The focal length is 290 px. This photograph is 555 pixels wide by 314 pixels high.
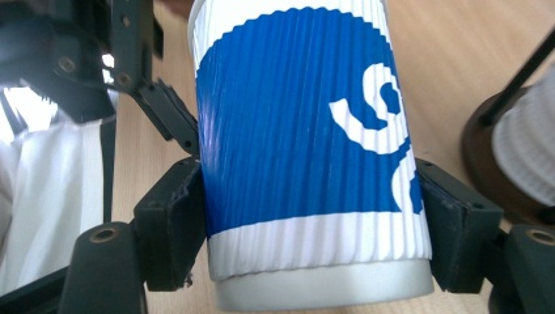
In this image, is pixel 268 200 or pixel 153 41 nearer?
pixel 268 200

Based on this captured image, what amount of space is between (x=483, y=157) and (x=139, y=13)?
0.196 meters

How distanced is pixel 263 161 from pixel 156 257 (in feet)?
0.110

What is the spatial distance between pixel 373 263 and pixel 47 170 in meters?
0.325

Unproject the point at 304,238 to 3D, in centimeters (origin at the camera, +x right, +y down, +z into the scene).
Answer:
(0.6, 1.7, 6.0)

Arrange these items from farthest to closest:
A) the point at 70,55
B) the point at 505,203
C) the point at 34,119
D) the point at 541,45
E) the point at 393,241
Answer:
the point at 34,119, the point at 505,203, the point at 541,45, the point at 70,55, the point at 393,241

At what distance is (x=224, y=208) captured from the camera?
0.070m

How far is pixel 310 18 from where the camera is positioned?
68mm

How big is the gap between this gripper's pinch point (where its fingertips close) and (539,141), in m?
0.122

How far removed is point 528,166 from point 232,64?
0.534 feet

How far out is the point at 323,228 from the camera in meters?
0.060

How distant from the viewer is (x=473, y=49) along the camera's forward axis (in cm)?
22.9

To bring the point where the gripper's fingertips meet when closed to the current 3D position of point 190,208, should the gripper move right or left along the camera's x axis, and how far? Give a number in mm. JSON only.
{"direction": "left", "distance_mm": 32}

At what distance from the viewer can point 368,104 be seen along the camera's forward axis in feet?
0.222

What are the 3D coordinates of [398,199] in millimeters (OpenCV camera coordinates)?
(28, 10, 66)

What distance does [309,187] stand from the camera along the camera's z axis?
0.062m

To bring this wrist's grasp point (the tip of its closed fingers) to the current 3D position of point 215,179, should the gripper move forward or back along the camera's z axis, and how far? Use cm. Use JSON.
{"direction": "back", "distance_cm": 4.0}

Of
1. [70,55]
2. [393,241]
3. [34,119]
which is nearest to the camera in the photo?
[393,241]

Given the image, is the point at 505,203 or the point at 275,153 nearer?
the point at 275,153

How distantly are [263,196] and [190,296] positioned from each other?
0.131 meters

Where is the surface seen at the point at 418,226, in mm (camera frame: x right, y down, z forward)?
(34, 17, 68)

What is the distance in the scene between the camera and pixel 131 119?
238 mm

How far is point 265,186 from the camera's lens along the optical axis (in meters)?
0.064

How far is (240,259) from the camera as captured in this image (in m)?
0.064

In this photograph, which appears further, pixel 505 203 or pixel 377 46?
pixel 505 203

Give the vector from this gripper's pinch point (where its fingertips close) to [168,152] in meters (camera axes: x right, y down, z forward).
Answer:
(-0.091, -0.010, 0.104)

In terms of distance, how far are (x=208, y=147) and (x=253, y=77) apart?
0.022m
